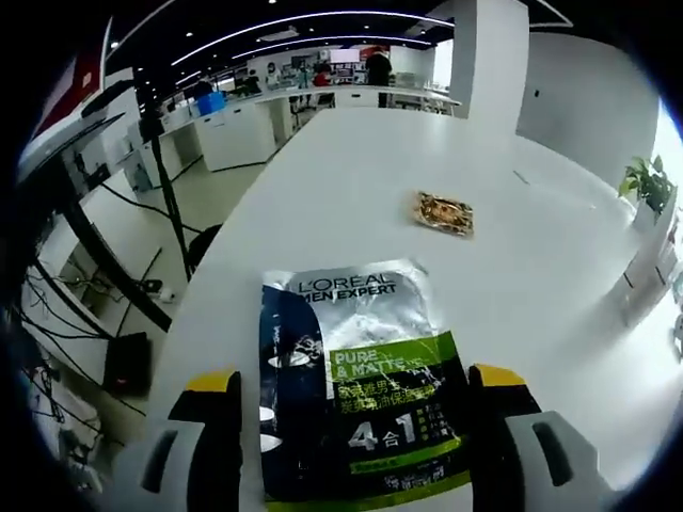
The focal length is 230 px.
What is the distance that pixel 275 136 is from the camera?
2.278m

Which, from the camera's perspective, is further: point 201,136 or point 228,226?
point 201,136

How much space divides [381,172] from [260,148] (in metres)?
2.401

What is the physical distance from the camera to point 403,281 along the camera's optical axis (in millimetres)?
150

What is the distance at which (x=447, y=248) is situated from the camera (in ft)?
0.587

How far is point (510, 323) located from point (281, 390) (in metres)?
0.155

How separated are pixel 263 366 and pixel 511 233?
0.829 feet

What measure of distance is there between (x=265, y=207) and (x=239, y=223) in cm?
3.3

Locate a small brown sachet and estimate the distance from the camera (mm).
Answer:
[443,211], 208 mm

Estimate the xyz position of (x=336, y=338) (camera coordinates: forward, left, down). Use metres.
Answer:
(0.120, 0.008, 0.038)

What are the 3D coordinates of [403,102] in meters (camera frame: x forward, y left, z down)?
(2.774, -0.821, -2.642)

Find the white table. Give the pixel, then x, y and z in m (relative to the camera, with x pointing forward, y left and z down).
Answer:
(351, 171), at (0.275, 0.000, -0.129)

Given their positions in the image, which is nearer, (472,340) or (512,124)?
(472,340)

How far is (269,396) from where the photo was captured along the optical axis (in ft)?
0.317

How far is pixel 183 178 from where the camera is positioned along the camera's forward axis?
87.93 inches

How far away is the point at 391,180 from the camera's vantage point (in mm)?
256

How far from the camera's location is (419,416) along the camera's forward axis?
91 mm

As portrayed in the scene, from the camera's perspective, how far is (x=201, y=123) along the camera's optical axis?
1679mm

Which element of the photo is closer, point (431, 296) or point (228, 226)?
point (431, 296)
